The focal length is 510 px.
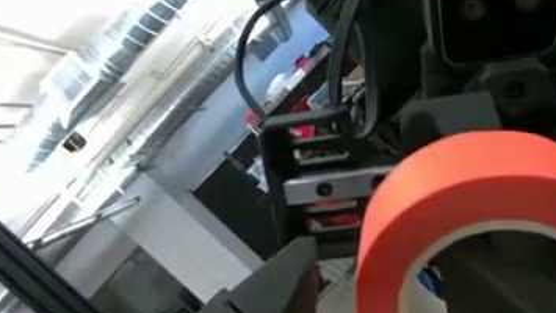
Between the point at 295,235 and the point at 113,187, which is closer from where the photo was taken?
the point at 295,235

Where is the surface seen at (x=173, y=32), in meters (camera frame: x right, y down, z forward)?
(-0.874, -1.053, 4.420)

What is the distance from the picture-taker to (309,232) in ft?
0.65

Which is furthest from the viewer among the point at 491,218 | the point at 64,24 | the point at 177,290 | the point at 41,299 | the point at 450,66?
the point at 177,290

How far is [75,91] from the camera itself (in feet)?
13.76

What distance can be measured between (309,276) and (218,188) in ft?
15.52

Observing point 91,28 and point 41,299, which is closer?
point 41,299

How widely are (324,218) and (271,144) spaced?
3.6cm

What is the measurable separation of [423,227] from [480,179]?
0.046 ft

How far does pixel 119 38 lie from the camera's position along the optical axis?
13.467 feet

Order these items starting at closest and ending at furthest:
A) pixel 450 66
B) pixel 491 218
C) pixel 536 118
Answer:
pixel 491 218, pixel 536 118, pixel 450 66

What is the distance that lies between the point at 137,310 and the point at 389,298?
541.2 cm

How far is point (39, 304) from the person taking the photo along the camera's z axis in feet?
1.86

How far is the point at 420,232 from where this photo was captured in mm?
94

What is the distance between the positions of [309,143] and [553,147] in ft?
0.34

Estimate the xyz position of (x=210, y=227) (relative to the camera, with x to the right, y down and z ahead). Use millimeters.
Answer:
(-639, 696, 4998)

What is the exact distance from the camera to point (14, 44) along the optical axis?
3.65m

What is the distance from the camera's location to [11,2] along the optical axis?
330.4cm

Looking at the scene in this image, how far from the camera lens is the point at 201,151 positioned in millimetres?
5078

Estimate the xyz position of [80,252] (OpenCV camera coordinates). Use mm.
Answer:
(-1953, 968, 5244)

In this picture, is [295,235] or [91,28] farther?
[91,28]

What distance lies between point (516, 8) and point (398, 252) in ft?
0.40

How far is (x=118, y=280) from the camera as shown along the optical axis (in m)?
5.17
